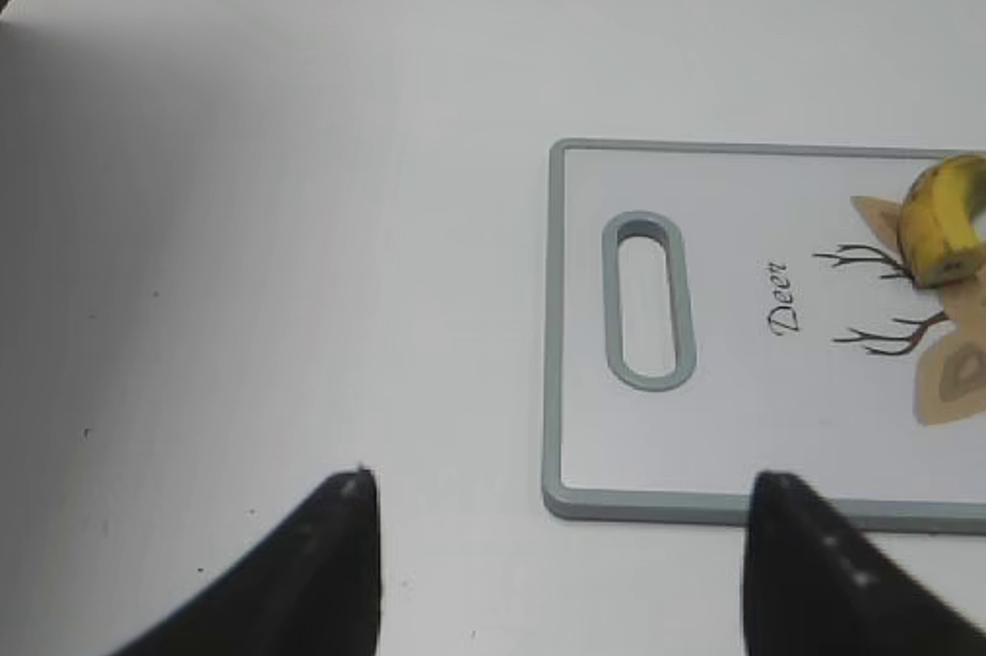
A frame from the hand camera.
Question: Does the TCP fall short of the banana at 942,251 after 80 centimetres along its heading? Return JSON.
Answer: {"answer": false}

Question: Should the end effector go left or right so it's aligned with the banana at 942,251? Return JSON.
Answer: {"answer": "right"}

